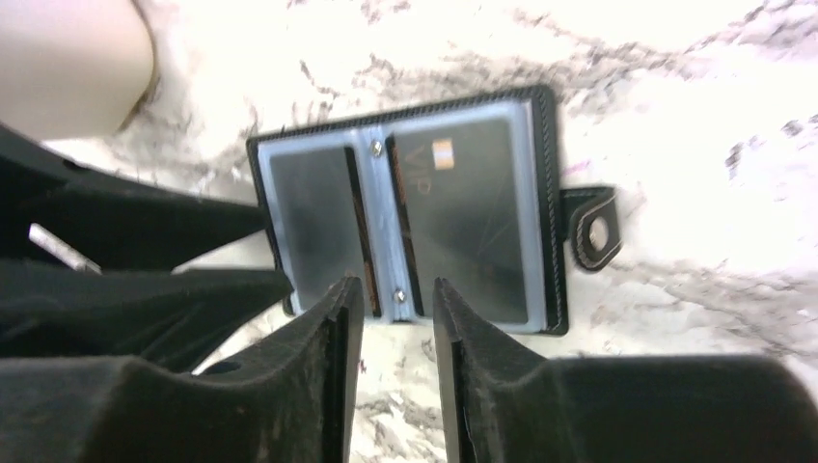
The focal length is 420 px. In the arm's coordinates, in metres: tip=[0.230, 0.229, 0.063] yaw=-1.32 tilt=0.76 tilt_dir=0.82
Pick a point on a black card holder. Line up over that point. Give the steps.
Black card holder: pixel (575, 211)
Spot straight below the gripper: (444, 254)
Gap right in the picture: about 0.053 m
Gap up in the picture: about 0.023 m
Picture right, in the arm's axes = (cos(yaw), sin(yaw)) = (cos(-1.32), sin(-1.32)) = (0.248, -0.969)
Picture up, in the arm's axes = (-sin(yaw), cos(yaw)) = (0.969, 0.248)
Move = gap right * picture right + gap up * picture up = 0.053 * (0.248, -0.969) + 0.023 * (0.969, 0.248) = (0.035, -0.046) m
New position = tip + move = (0.230, 0.229) + (0.035, -0.046) = (0.265, 0.183) m
Distance to move = sqrt(0.035^2 + (-0.046)^2) = 0.058 m
Lined up before moving (within 0.02 m)? 0.058 >= 0.02, so no
